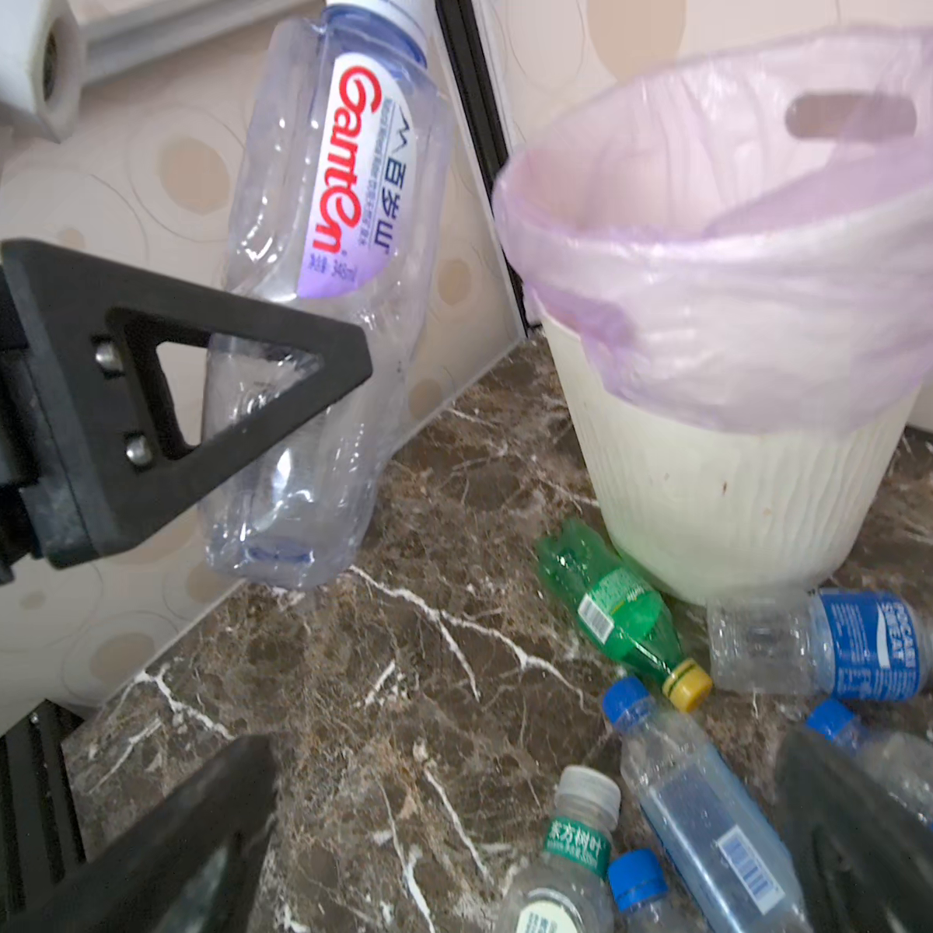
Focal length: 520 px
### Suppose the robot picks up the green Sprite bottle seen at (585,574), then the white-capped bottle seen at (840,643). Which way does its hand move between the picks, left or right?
Right

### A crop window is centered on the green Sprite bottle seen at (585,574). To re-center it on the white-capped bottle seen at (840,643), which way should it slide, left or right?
Right

